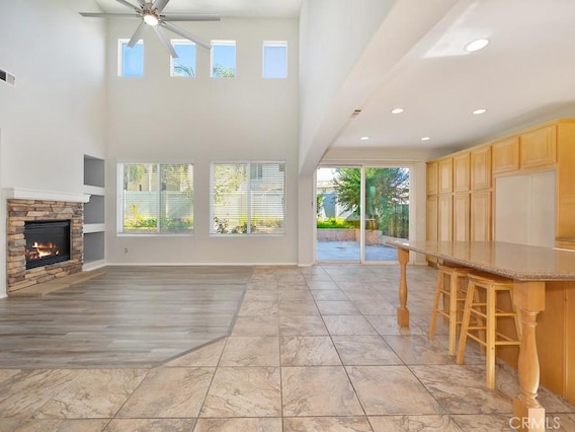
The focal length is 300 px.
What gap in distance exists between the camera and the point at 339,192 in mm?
6820

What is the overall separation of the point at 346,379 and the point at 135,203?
5.82 metres

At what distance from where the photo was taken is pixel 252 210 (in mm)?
6553

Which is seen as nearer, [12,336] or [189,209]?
[12,336]

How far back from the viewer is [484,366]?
2.28 meters

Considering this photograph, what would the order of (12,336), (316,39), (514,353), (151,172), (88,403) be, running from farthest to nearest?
(151,172)
(316,39)
(12,336)
(514,353)
(88,403)

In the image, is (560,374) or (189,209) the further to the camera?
(189,209)

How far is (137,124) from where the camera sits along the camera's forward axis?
20.7 feet

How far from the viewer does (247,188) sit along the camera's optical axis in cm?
652

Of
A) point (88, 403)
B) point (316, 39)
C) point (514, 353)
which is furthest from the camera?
point (316, 39)

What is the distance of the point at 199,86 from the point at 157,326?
5083 mm

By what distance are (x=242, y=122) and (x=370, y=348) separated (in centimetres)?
519

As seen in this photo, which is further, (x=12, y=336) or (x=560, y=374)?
(x=12, y=336)

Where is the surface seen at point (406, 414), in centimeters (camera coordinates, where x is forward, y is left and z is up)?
(174, -67, -112)

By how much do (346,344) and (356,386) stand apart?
0.63 metres

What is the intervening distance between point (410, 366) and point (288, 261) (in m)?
4.32

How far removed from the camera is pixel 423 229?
6.74m

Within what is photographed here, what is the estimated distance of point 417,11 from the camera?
1.34 m

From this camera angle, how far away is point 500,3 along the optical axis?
2.12 m

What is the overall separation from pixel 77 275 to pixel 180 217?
209cm

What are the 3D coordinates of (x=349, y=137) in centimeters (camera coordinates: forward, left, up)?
(562, -114, 145)

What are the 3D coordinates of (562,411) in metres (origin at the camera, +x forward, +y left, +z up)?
(1.79, -1.58, -1.12)

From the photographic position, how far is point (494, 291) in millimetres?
2082
